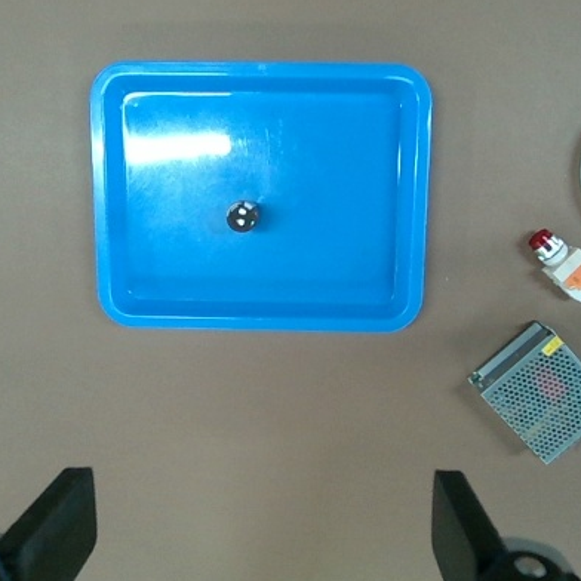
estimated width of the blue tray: 333 mm
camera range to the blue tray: 590 mm
